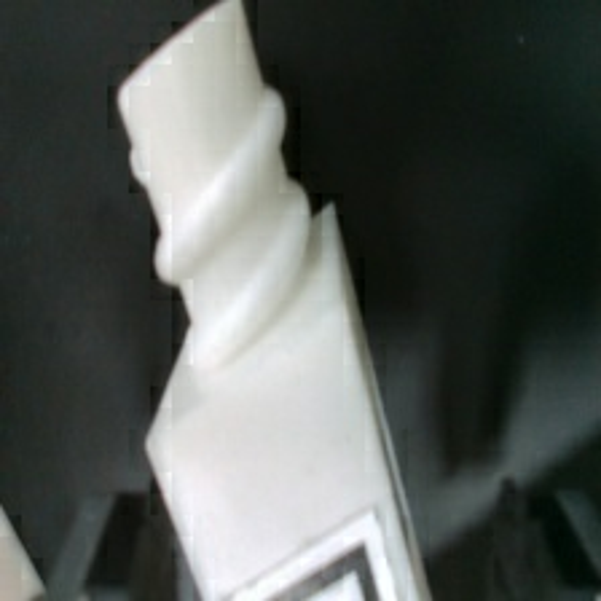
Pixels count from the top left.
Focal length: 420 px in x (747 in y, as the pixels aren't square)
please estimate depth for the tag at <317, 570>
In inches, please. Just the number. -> 2.5
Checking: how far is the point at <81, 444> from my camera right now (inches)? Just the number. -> 3.7
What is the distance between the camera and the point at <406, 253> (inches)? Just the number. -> 3.3
